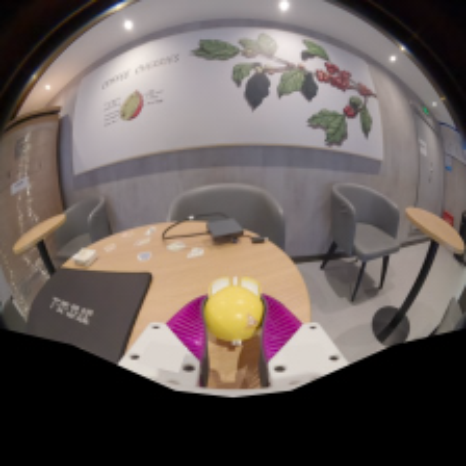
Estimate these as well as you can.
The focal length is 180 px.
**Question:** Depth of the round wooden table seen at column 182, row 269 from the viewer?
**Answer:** Estimated at 32.3 centimetres.

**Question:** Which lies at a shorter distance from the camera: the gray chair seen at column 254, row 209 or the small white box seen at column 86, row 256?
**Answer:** Pretty sure it's the small white box.

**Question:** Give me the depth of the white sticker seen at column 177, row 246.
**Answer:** 40.3 centimetres, roughly.

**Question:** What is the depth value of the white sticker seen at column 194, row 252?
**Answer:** 37.7 centimetres, roughly.

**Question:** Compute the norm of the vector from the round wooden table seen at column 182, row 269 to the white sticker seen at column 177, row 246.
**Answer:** Straight line: 9.3 centimetres.

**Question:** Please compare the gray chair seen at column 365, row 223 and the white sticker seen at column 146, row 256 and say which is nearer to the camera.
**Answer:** The white sticker, by the look of it.

